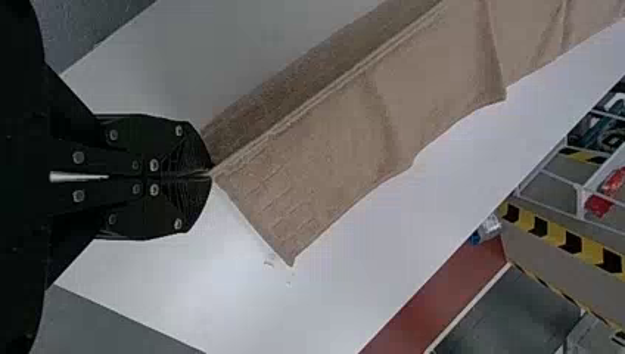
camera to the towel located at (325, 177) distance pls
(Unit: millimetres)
395
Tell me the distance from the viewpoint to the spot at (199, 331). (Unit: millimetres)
391
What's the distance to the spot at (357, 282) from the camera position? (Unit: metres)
0.510
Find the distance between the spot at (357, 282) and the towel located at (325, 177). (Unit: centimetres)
21.1
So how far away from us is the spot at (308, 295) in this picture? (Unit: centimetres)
46.5
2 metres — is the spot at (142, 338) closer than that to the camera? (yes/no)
yes
